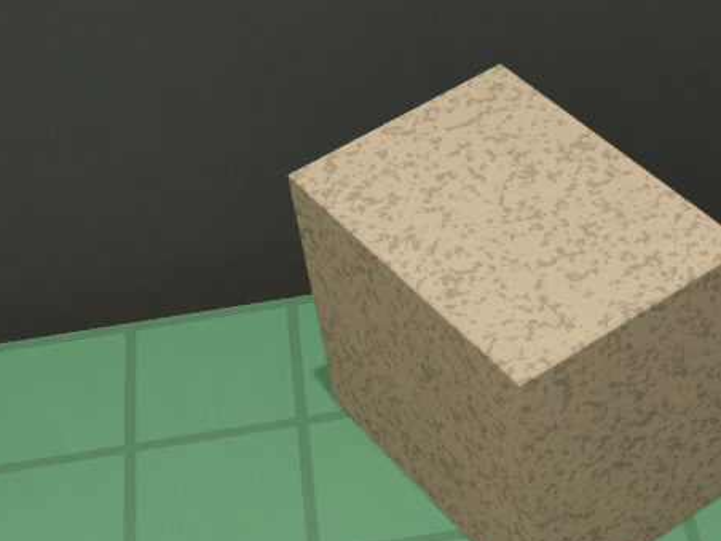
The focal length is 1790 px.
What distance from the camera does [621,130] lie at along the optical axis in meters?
0.627

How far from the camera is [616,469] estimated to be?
1.611ft

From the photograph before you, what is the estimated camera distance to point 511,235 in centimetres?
48.4

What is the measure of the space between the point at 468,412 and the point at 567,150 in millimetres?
81

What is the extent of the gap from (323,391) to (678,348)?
148mm

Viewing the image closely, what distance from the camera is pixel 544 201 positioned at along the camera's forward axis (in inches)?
19.39

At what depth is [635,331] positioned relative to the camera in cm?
46.1

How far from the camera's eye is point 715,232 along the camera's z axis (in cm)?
47.5

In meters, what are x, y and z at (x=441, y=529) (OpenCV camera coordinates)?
(0.024, 0.078, 0.538)

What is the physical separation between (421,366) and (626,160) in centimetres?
8.1

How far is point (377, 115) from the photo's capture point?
0.613m

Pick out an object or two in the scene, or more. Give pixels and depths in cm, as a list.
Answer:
- box (530, 327): 45.8 cm

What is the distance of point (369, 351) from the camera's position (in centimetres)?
52.9

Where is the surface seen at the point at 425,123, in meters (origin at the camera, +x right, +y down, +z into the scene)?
(0.019, -0.043, 0.524)

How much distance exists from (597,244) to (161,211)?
0.205 m
